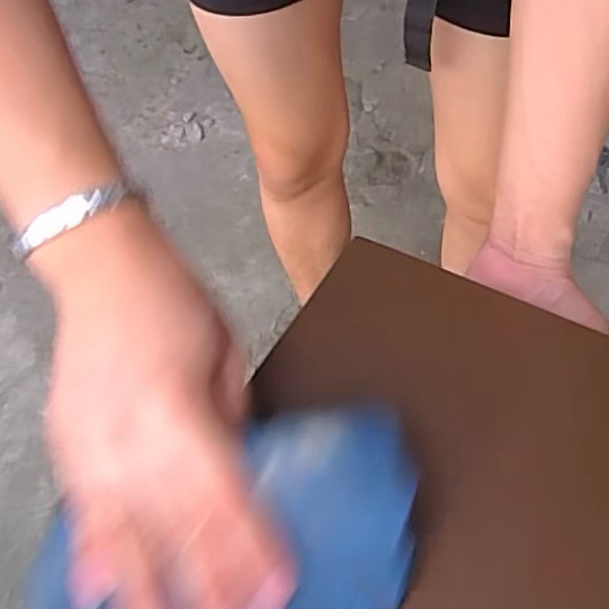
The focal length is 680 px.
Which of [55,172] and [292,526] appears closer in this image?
[292,526]

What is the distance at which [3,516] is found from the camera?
1.026m

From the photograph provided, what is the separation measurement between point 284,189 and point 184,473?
1.445 feet

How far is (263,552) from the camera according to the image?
28.4 cm

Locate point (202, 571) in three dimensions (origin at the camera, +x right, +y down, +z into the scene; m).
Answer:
(-0.037, 0.101, 0.286)

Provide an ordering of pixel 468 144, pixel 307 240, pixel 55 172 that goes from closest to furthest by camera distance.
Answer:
pixel 55 172 < pixel 468 144 < pixel 307 240

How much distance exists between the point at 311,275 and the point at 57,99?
563 millimetres

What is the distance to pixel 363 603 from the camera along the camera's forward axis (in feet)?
0.905

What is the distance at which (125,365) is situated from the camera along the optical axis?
29.3 centimetres

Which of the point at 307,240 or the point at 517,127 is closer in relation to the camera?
the point at 517,127

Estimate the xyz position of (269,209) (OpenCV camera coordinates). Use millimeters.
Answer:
(-36, -110, 772)

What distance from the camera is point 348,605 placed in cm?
27.7

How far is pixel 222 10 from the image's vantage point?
1.795 ft

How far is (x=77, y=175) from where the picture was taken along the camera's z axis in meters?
0.312

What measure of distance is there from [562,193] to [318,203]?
1.260 ft

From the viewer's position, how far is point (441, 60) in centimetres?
54.6

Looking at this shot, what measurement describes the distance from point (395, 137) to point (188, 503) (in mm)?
1142

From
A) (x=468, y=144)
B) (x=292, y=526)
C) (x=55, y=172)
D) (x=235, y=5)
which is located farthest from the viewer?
(x=468, y=144)

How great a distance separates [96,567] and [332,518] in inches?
3.85

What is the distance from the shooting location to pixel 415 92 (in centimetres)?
137.3

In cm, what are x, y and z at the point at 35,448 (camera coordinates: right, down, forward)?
(-37.4, 19.7, 106.5)

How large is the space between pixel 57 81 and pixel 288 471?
20.1 centimetres
